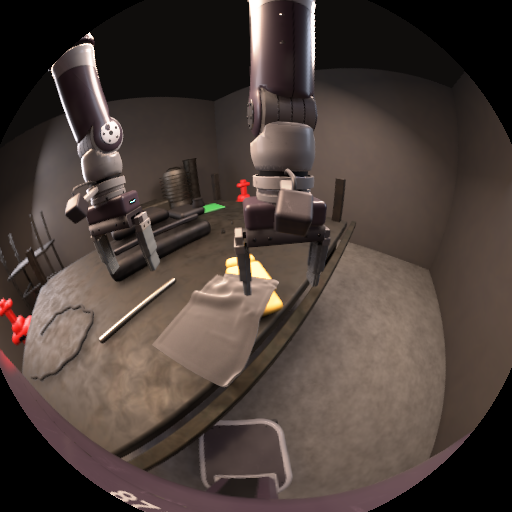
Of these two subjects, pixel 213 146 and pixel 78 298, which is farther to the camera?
pixel 213 146

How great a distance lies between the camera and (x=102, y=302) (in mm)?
450

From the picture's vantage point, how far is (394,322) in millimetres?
1107

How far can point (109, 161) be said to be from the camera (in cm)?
14.4

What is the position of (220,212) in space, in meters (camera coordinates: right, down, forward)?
(-0.279, -0.342, 1.275)

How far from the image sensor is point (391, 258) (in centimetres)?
198.3

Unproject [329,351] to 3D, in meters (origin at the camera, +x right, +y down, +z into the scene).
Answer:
(0.546, 0.710, 1.029)

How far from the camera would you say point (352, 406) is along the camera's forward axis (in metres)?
0.630

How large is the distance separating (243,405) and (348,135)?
10.162ft

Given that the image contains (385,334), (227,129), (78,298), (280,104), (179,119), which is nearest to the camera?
(280,104)

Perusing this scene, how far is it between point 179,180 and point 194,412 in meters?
2.759

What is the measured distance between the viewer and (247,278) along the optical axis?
0.226 metres

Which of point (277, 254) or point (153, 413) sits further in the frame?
point (277, 254)

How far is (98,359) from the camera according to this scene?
0.258m

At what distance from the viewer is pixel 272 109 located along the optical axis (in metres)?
0.110

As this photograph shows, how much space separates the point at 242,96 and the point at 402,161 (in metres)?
3.007

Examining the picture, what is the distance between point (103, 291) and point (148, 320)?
13.85 inches

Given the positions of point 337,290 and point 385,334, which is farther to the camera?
point 337,290

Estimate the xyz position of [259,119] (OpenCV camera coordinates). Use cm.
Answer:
(0.3, -12.6, 12.0)

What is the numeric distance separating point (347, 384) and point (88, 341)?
4.528ft

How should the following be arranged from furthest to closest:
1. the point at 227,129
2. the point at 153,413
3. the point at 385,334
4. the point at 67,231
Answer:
the point at 227,129 → the point at 67,231 → the point at 385,334 → the point at 153,413

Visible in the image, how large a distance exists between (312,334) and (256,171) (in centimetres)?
289.7

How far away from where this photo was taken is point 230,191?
362.5cm
